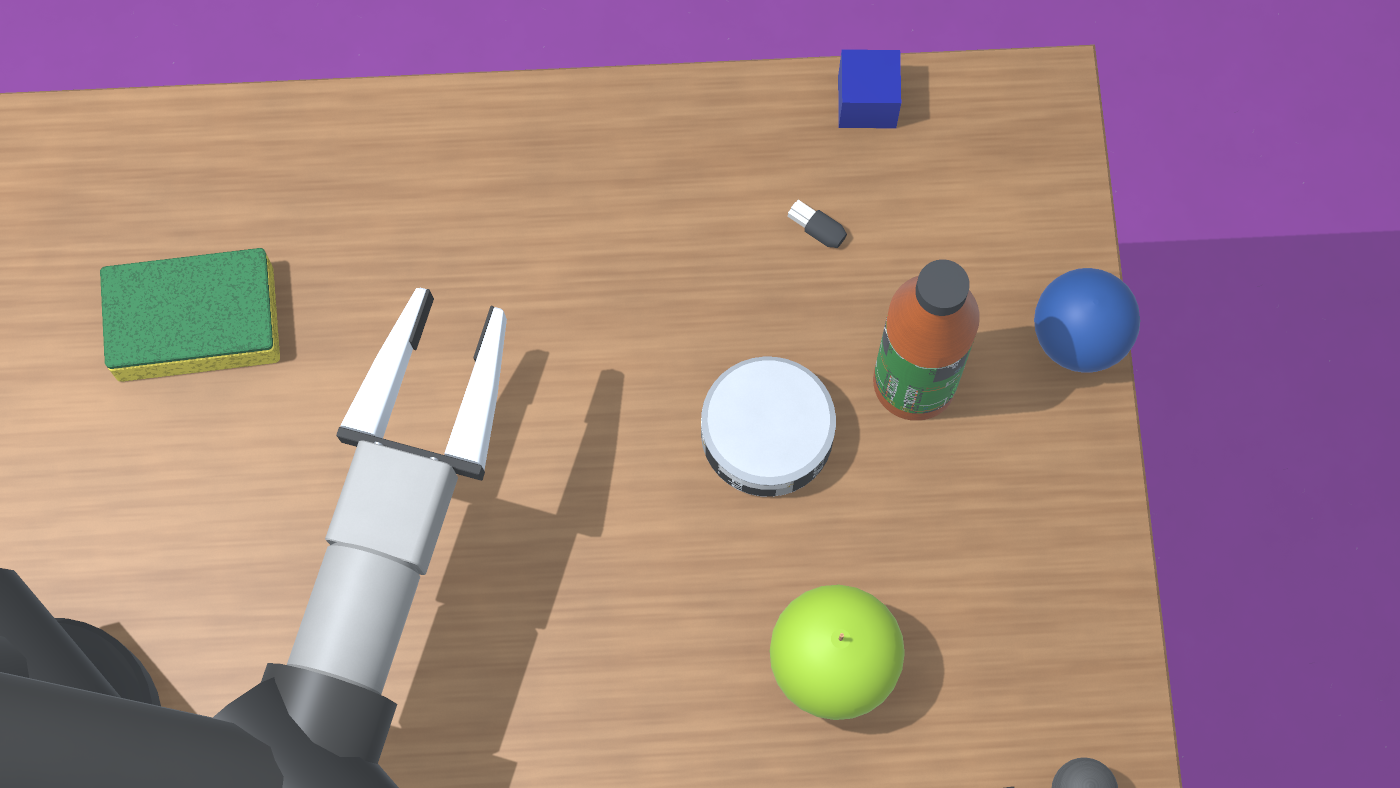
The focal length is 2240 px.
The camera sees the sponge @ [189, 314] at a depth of 1.43 m.
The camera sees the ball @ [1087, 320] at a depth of 1.40 m.
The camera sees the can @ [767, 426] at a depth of 1.41 m.
